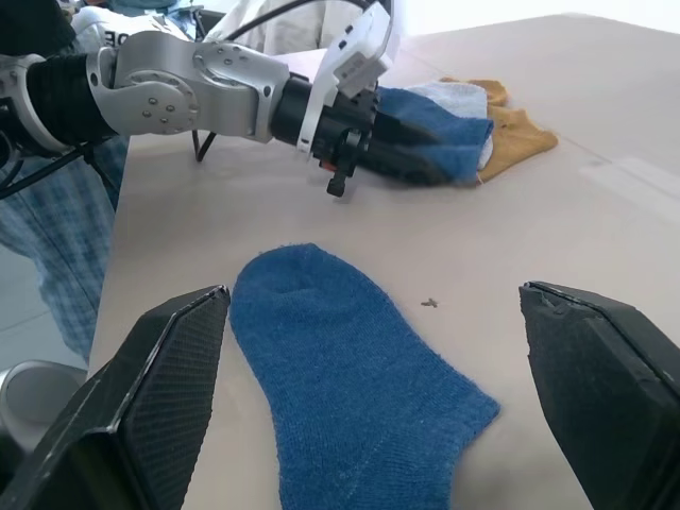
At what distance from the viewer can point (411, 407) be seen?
172 millimetres

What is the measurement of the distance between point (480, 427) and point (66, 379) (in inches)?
14.61

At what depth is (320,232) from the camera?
0.929 feet

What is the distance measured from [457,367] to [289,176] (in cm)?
21.5

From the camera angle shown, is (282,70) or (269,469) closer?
(269,469)

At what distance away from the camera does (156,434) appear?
64mm

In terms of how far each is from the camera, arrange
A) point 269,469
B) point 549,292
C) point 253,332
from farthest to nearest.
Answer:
point 253,332, point 269,469, point 549,292

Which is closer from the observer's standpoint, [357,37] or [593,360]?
[593,360]

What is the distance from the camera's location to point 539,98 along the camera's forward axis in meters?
0.433

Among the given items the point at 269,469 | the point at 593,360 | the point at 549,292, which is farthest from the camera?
the point at 269,469

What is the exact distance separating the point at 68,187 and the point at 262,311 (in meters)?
0.616

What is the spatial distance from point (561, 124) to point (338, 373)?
0.334 m

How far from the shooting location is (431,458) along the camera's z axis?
0.500 feet

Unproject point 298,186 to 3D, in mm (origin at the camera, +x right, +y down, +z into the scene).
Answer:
(-30, -55, 333)

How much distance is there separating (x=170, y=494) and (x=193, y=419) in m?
0.014

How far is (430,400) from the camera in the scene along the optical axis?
174 millimetres

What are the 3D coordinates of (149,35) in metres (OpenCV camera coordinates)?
(-0.120, -0.142, 0.266)

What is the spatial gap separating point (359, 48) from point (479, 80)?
29.6cm

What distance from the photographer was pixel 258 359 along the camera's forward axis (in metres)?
0.197

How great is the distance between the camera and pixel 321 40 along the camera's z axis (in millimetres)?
998

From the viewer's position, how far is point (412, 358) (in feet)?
0.624

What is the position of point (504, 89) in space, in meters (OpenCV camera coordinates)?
(0.177, -0.174, 0.435)

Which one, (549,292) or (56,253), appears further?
(56,253)
